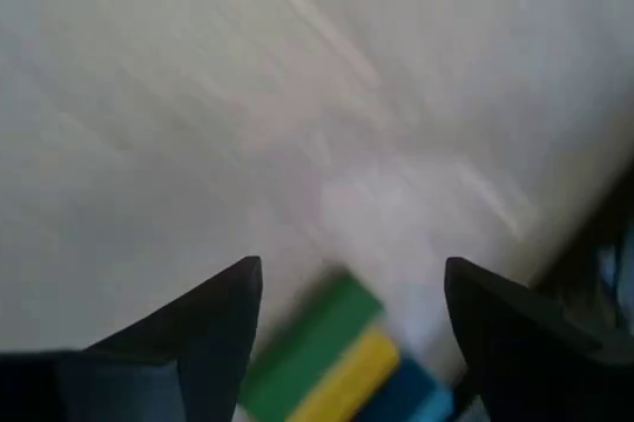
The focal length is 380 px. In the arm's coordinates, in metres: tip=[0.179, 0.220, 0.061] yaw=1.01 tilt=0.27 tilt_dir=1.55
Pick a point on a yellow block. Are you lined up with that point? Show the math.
Yellow block: pixel (357, 375)
Going straight down, the gripper lands at: (305, 216)
Offset right in the image ≈ 0.022 m
Offset up in the image ≈ -0.076 m
Image right, in the arm's axes = (cos(yaw), sin(yaw)) = (cos(1.01), sin(1.01)) = (0.532, 0.847)
Image up, in the arm's axes = (-sin(yaw), cos(yaw)) = (-0.847, 0.532)
Move = offset right × image right + offset up × image up = 0.022 × (0.532, 0.847) + (-0.076) × (-0.847, 0.532) = (0.076, -0.022) m
Target = tip + move = (0.179, 0.220) + (0.076, -0.022) = (0.255, 0.198) m
Length of the move = √(0.076² + (-0.022)²) = 0.079 m
Lined up (within 0.02 m)? 0.079 ≥ 0.02, so no
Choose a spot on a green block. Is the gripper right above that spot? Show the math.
Green block: pixel (289, 368)
Going straight down, the gripper lands at: (305, 216)
Offset right in the image ≈ -0.012 m
Offset up in the image ≈ -0.066 m
Image right, in the arm's axes = (cos(yaw), sin(yaw)) = (cos(1.01), sin(1.01)) = (0.532, 0.847)
Image up, in the arm's axes = (-sin(yaw), cos(yaw)) = (-0.847, 0.532)
Move = offset right × image right + offset up × image up = -0.012 × (0.532, 0.847) + (-0.066) × (-0.847, 0.532) = (0.050, -0.045) m
Target = tip + move = (0.179, 0.220) + (0.050, -0.045) = (0.229, 0.175) m
Length of the move = √(0.050² + (-0.045)²) = 0.067 m
Lined up (within 0.02 m)? 0.067 ≥ 0.02, so no
